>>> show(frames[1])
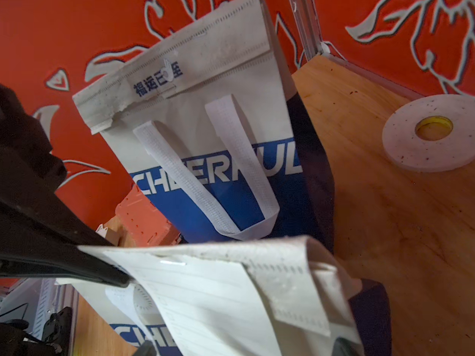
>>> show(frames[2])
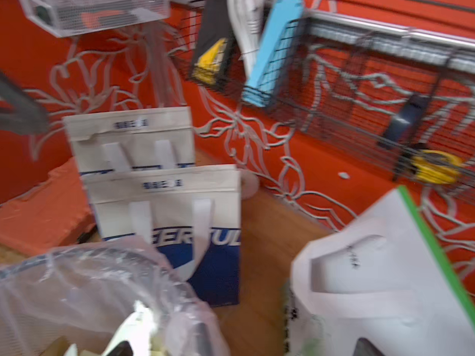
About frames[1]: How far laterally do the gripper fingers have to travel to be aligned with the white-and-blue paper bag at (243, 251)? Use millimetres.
Left by 1 mm.
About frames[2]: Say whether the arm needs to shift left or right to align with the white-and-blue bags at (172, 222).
Left.
